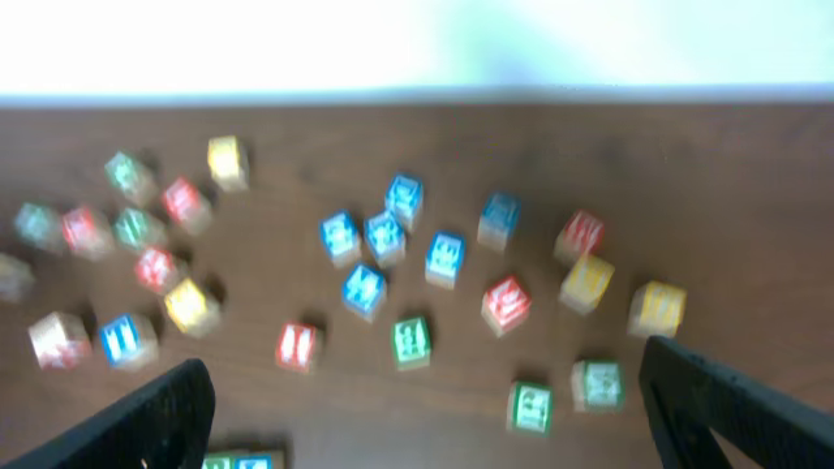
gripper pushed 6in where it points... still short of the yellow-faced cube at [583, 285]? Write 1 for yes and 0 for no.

1

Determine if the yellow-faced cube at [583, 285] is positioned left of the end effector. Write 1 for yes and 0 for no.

0

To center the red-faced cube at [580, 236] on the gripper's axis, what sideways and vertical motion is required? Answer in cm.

15.2cm to the right, then 9.4cm down

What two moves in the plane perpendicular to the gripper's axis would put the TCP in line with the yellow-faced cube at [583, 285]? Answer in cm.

14.9cm to the right, then 12.7cm down

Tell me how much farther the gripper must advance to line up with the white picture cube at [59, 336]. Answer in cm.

23.7cm

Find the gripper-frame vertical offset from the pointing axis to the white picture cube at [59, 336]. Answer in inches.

7.0in down

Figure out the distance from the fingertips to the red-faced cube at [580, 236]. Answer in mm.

333mm

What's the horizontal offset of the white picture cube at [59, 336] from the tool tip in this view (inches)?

12.9in to the left

